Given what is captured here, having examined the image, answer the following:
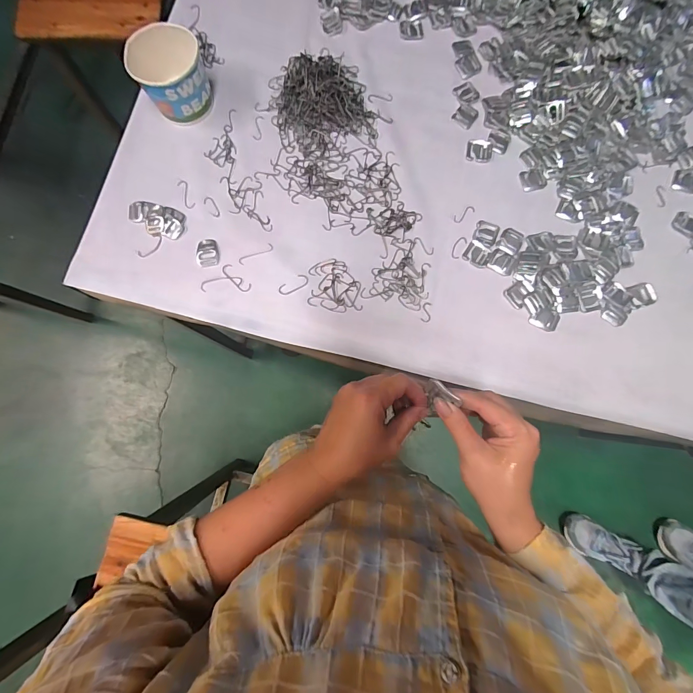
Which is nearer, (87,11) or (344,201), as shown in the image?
(344,201)

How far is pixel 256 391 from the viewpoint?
126.8 centimetres

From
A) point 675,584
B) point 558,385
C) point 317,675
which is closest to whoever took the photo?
point 317,675

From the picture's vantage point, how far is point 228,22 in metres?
0.546

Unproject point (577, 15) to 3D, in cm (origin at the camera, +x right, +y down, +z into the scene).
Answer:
(32.9, -47.2, 51.0)

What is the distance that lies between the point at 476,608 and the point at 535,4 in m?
0.757

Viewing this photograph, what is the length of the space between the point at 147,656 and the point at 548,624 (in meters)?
0.233

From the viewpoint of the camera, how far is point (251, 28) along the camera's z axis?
54.4cm

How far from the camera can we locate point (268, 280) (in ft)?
1.561

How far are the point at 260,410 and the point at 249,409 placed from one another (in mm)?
40

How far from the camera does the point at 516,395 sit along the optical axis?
1.495 feet

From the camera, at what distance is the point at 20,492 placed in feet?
4.152

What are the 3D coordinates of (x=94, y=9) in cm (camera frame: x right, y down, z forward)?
(-53.2, -71.1, 75.3)

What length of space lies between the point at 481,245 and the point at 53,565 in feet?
5.415

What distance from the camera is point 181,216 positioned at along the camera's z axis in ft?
1.617

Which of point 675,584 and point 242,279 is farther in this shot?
point 675,584

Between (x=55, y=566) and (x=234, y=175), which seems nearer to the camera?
(x=234, y=175)

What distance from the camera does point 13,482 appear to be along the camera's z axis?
50.04 inches

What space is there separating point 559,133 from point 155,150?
571 millimetres

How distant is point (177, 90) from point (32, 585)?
1595mm

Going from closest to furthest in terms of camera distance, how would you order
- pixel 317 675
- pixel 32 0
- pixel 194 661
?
pixel 317 675, pixel 194 661, pixel 32 0

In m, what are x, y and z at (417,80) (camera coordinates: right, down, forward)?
(0.105, -0.391, 0.526)

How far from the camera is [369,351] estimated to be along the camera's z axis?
0.471m
